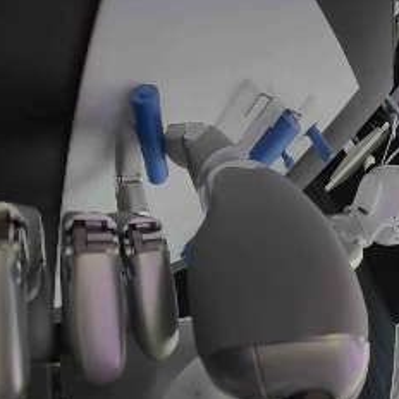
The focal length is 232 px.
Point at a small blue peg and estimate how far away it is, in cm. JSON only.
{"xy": [147, 129], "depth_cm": 11.9}
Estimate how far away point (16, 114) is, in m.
0.09
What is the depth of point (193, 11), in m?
0.10
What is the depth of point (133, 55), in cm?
9.9
